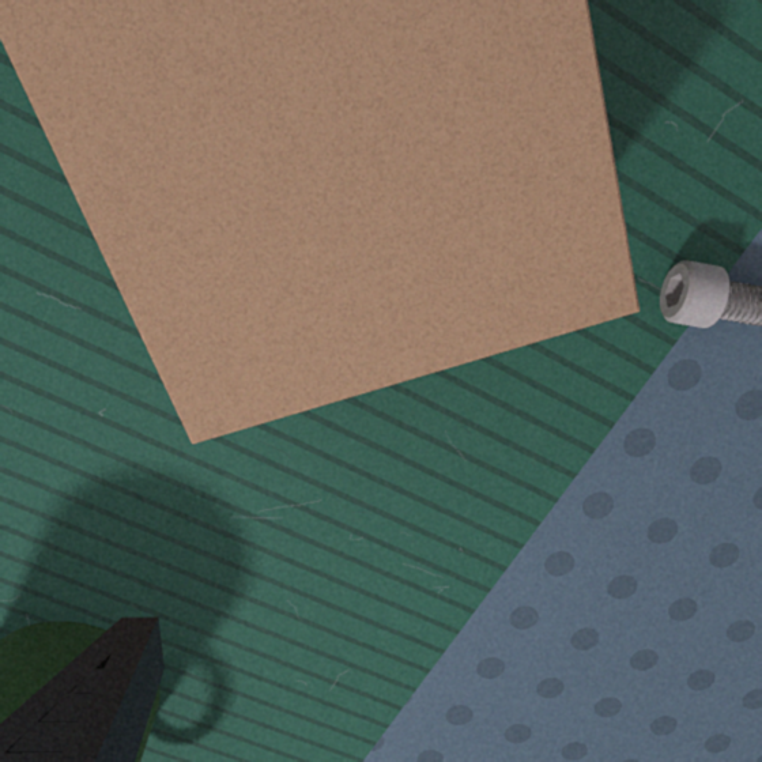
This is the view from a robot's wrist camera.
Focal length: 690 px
Input: How far do you have to raise or lower the gripper, in its own frame, to point straight at the box near column 331, row 184?
A: up: 1.8 inches B: down: 1.8 inches
Output: A
Input: Which direction, left or right, aligns the end effector with the box near column 331, row 184?
A: left B: right
Output: A
Input: How far are the fingers' ends from the bolt near column 708, row 297?
A: 12.3 inches B: 5.7 inches C: 8.4 inches
Output: C
Input: After a 3 inches push forward along its pointing axis, is the end effector still shy of the box near column 331, row 184?
A: Yes B: No
Output: A
Input: What planar nudge makes the fingers point straight at pixel column 225, row 651?
A: left: 3.7 inches, then up: 7.7 inches B: right: 3.7 inches, then up: 7.7 inches C: left: 3.7 inches, then down: 7.7 inches D: right: 3.7 inches, then down: 7.7 inches
Output: C
Input: How far left or right should I steer the arm to line up with pixel column 423, row 212, in inches?
Output: left: 0.2 inches
